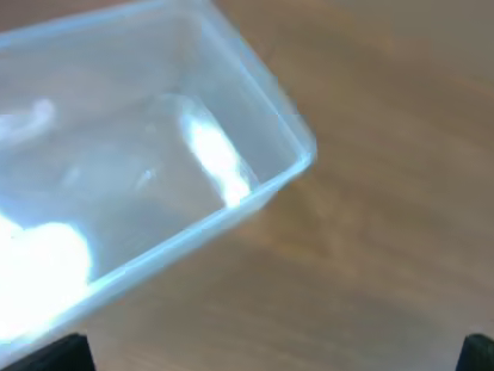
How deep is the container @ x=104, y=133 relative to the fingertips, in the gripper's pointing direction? 29.3 centimeters.
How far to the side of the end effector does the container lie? Left by 16.6 centimeters.
